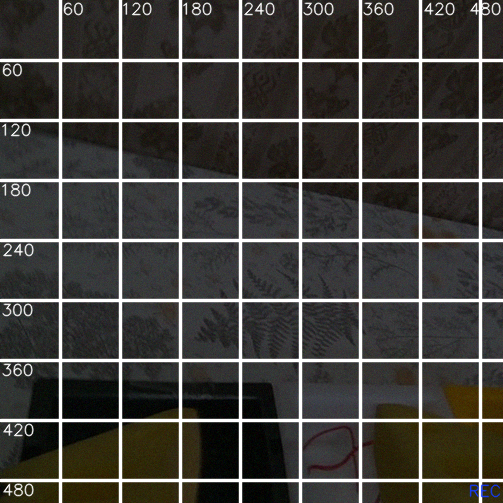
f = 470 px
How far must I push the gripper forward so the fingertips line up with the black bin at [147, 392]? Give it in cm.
Around 10.6 centimeters.
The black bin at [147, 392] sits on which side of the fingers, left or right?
Left.
